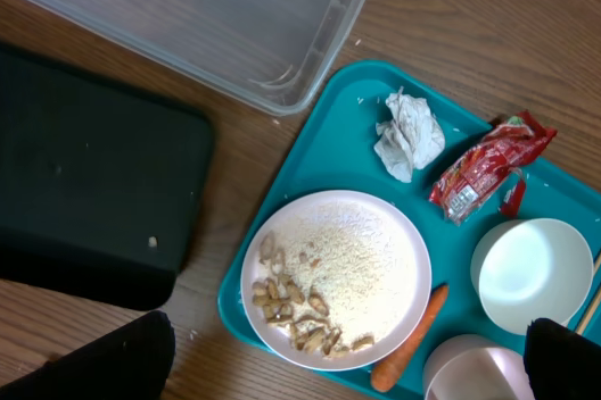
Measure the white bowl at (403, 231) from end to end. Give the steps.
Real size ≈ 18.5 cm
Opposite edges: (241, 281), (430, 281)
Size in pixels = 430 - 241 = 189 px
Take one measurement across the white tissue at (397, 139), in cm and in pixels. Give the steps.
Real size ≈ 6.0 cm
Opposite edges: (380, 156), (429, 110)
Size in pixels = √((429 - 380)² + (156 - 110)²) = 67 px
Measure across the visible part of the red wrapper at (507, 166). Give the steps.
Real size ≈ 12.1 cm
Opposite edges: (453, 221), (545, 128)
Size in pixels = √((545 - 453)² + (221 - 128)²) = 131 px
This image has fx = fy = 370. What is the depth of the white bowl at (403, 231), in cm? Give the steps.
Distance from the camera = focal length · real size / size in pixels = 370 · 18.5 / 189 = 36.2 cm
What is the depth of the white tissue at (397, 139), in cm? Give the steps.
Distance from the camera = focal length · real size / size in pixels = 370 · 6.0 / 67 = 33.1 cm
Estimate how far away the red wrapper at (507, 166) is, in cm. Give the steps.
Distance from the camera = focal length · real size / size in pixels = 370 · 12.1 / 131 = 34.2 cm
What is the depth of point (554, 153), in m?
0.39
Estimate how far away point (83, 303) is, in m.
0.35
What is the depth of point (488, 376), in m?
0.36
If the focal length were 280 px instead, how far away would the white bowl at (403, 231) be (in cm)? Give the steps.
Distance from the camera = focal length · real size / size in pixels = 280 · 18.5 / 189 = 27.4 cm
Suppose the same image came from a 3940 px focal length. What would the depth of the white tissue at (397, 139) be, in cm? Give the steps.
Distance from the camera = focal length · real size / size in pixels = 3940 · 6.0 / 67 = 352.8 cm
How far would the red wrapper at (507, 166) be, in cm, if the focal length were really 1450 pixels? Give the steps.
Distance from the camera = focal length · real size / size in pixels = 1450 · 12.1 / 131 = 133.9 cm
